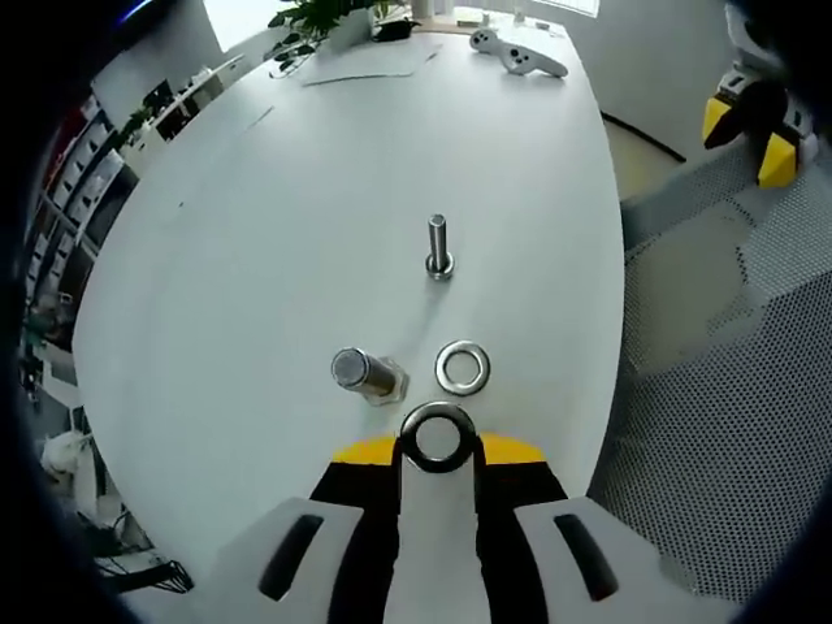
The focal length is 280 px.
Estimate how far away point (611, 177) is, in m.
0.23
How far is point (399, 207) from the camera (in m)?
0.23
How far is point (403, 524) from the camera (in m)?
0.15
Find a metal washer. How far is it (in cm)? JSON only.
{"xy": [469, 347], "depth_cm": 18.2}
